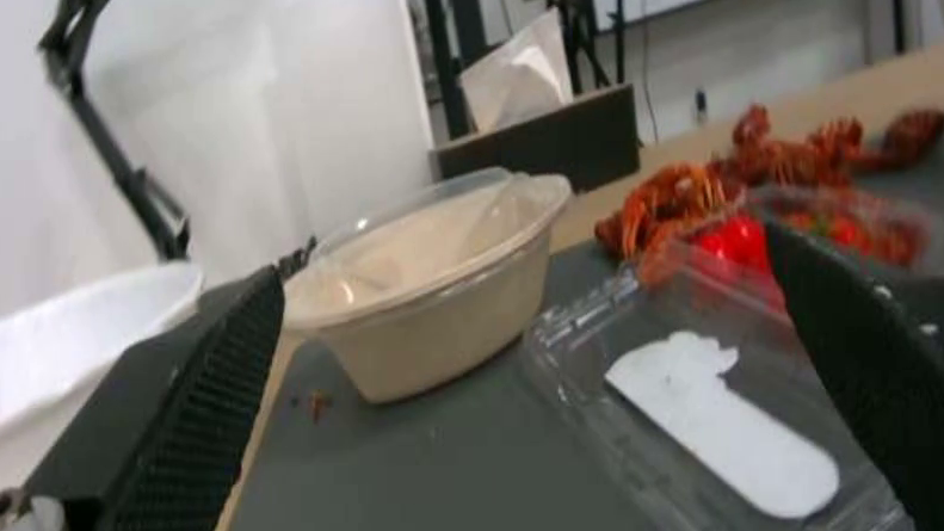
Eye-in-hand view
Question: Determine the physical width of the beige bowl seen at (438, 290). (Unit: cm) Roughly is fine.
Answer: approx. 15 cm

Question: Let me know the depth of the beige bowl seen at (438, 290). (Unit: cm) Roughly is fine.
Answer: approx. 32 cm

